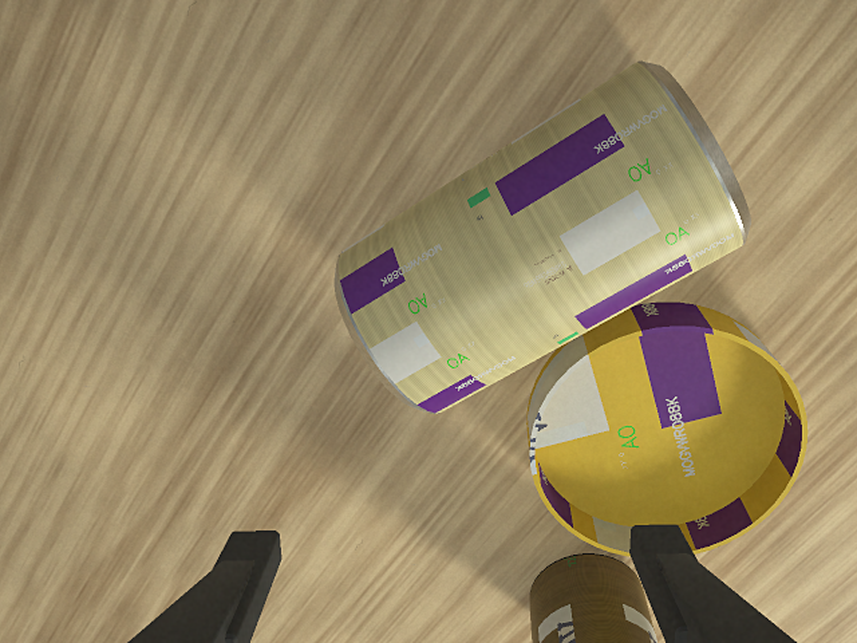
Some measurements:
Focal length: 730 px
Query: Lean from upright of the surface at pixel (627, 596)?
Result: 0°.
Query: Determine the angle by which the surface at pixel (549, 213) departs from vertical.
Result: 63°.
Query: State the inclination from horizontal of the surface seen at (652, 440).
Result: 0°.
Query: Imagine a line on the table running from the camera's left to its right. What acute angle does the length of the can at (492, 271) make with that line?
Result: 34°.
